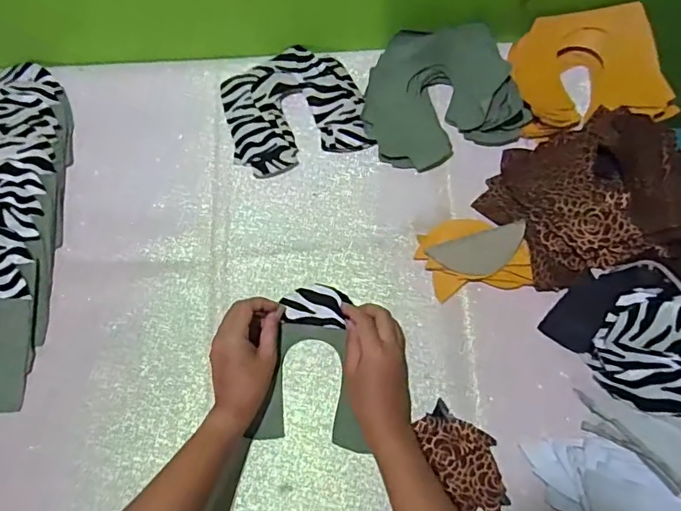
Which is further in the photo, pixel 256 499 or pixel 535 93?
pixel 535 93

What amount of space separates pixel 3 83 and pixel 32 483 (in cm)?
48.9

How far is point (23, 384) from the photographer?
0.518m

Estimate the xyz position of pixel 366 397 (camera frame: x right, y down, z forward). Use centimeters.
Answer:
(2.3, 12.8, 47.5)

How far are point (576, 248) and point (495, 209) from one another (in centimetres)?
9.0

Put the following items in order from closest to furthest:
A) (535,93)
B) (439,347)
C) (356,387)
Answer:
(356,387) < (439,347) < (535,93)

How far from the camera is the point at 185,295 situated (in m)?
0.558

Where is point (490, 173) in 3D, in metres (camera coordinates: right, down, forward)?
(0.170, -0.093, 0.603)

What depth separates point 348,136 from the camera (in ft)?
2.000

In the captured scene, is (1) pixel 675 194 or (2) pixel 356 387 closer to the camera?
(2) pixel 356 387

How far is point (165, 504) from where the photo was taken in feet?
1.266

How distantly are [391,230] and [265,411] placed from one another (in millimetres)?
235

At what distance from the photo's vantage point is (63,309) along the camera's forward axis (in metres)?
0.546

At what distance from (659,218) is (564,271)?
0.105m

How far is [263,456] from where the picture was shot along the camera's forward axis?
1.650 feet

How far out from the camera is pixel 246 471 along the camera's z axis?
497mm

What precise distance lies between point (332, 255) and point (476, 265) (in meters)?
0.153

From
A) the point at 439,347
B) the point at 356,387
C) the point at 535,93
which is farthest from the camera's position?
the point at 535,93

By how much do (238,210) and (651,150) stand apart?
1.445 feet

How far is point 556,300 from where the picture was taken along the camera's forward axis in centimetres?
54.6

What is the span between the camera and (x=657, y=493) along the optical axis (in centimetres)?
47.6

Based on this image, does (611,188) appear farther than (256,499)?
Yes

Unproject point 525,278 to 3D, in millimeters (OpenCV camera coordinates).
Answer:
(190, 24, 551)
